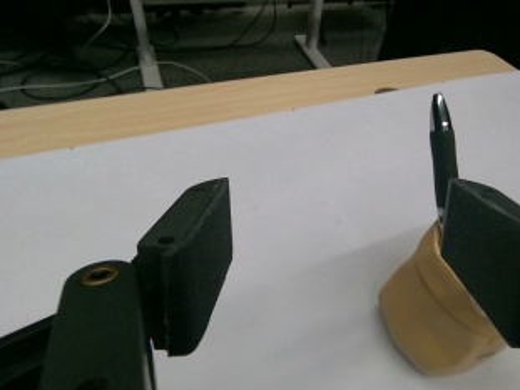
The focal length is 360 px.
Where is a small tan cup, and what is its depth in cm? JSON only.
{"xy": [445, 337], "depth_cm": 18.5}
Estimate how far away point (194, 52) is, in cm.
158.6
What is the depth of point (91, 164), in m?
0.285
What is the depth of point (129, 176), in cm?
28.3
